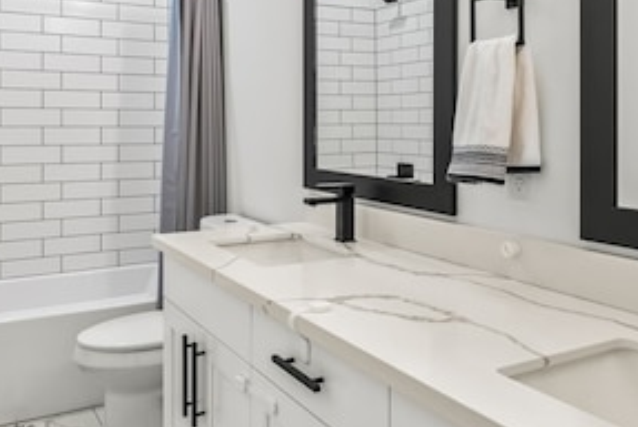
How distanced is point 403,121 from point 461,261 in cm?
46

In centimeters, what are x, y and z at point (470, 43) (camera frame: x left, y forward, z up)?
(-38, 161, 43)

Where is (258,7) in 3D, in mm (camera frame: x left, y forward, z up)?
(249, 2683, 866)

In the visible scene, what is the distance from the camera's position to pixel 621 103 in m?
1.27

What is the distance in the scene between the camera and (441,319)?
1.23 metres

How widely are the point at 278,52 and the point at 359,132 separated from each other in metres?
0.66

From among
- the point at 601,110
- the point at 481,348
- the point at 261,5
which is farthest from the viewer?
the point at 261,5

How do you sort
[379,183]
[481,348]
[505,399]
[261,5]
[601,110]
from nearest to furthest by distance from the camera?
[505,399]
[481,348]
[601,110]
[379,183]
[261,5]

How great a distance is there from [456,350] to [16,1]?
3076 mm

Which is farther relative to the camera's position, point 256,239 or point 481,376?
point 256,239

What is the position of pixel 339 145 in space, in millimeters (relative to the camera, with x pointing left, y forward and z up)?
(-69, 2195, 234)

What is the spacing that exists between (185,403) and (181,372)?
9cm

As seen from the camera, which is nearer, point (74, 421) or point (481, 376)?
point (481, 376)

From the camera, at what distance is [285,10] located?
2.47 metres

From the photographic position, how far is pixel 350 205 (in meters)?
2.03

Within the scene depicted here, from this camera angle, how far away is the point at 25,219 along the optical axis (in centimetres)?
340

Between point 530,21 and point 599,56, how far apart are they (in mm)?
221

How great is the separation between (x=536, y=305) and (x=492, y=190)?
1.23 feet

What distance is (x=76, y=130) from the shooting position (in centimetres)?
347

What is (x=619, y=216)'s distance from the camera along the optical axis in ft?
4.25

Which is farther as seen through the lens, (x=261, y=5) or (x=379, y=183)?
(x=261, y=5)

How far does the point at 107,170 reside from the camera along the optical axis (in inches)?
140

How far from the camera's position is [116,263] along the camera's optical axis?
12.0ft
